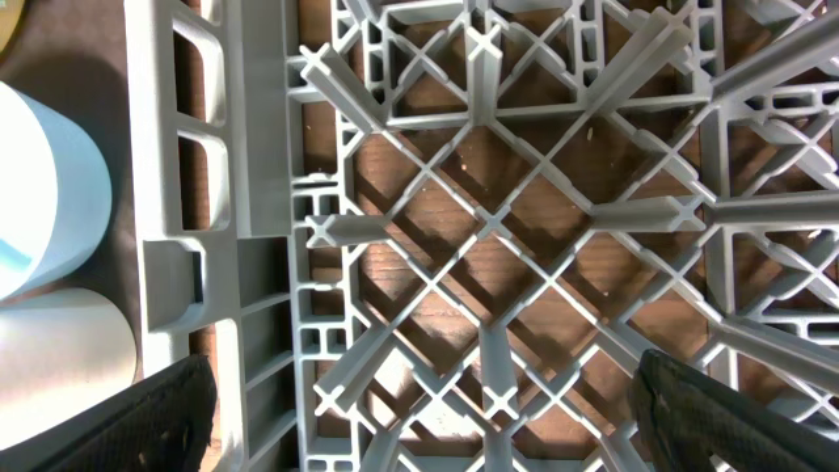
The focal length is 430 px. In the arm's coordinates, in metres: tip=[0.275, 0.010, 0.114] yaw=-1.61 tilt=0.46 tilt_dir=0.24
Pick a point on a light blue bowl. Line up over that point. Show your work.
Light blue bowl: at (54, 171)
Spot straight below the gripper: (449, 305)
Gap right in the picture ≈ -0.183 m
Gap up in the picture ≈ 0.065 m
Picture right, in the arm's axes = (cos(yaw), sin(yaw)) = (cos(-1.61), sin(-1.61)) = (-0.039, -0.999)
Picture up, in the arm's axes = (-sin(yaw), cos(yaw)) = (0.999, -0.039)
Move = gap right · picture right + gap up · picture up = -0.183 · (-0.039, -0.999) + 0.065 · (0.999, -0.039) = (0.072, 0.180) m
Target = tip + move = (0.275, 0.010) + (0.072, 0.180) = (0.347, 0.190) m
Distance to move = √(0.072² + 0.180²) = 0.194 m
Already lined up (within 0.02 m)? 0.194 ≥ 0.02, so no
